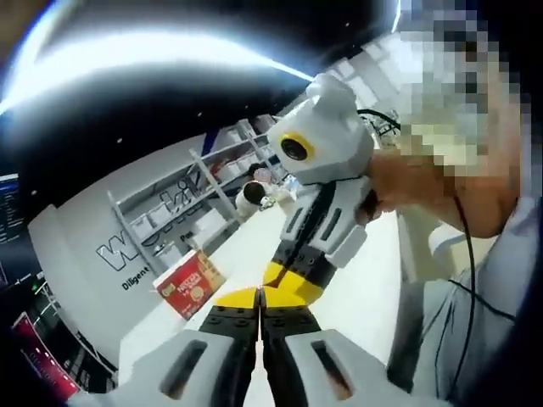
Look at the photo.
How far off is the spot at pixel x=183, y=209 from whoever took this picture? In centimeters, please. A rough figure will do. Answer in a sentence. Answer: In camera coordinates, the spot at pixel x=183, y=209 has a depth of 226 centimeters.
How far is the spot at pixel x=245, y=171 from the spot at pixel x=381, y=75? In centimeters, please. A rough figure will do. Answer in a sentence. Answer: As the crow flies, the spot at pixel x=245, y=171 to the spot at pixel x=381, y=75 is 433 centimeters.
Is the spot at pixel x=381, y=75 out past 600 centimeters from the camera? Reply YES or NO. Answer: NO.
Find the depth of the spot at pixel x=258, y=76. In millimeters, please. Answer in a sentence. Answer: From the viewpoint of this photo, the spot at pixel x=258, y=76 is 2854 millimeters away.
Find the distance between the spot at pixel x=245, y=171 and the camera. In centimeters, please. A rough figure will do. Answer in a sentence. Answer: Relative to the camera, the spot at pixel x=245, y=171 sits at a depth of 332 centimeters.
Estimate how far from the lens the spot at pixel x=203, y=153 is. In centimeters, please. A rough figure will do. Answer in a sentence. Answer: The depth of the spot at pixel x=203, y=153 is 355 centimeters.
